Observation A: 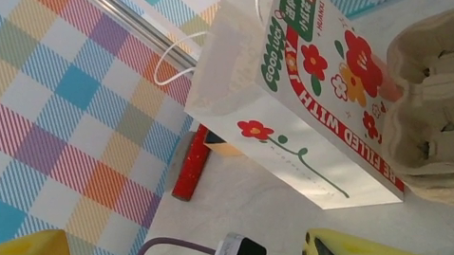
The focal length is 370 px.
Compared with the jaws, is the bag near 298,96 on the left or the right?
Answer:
Right
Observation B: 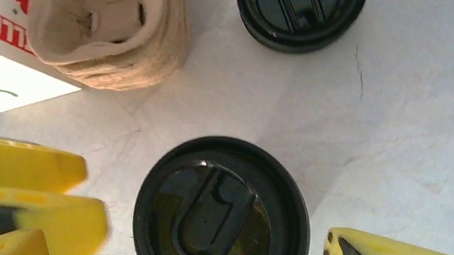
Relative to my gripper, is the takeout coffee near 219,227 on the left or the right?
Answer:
Right
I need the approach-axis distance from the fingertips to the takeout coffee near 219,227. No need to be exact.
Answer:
59 millimetres
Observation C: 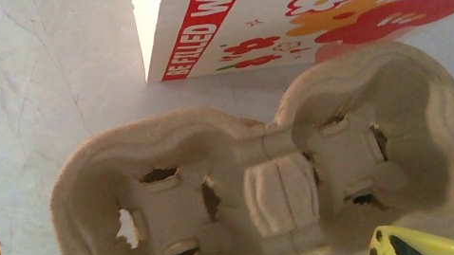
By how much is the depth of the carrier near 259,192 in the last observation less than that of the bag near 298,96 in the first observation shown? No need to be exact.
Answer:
201 millimetres
